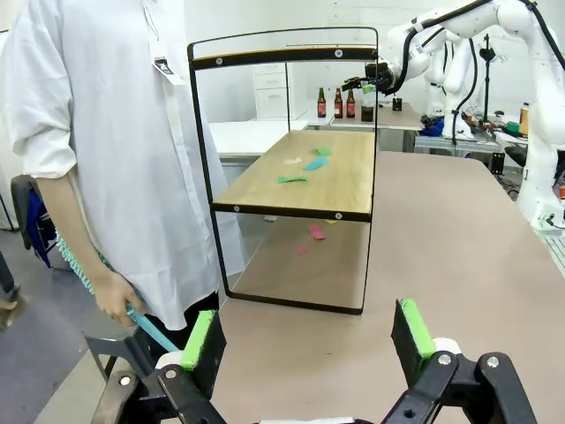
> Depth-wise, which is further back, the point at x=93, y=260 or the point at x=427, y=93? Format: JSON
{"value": "point at x=427, y=93"}
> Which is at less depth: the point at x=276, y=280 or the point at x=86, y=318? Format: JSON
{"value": "point at x=276, y=280"}
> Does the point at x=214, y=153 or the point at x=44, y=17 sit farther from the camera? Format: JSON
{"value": "point at x=214, y=153"}
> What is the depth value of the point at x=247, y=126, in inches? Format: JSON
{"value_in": 61.9}
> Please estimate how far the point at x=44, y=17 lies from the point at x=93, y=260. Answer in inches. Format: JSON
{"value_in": 17.4}
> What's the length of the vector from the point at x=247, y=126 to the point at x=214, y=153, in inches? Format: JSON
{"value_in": 35.6}
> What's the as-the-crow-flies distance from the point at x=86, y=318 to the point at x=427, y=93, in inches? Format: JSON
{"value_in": 133.7}
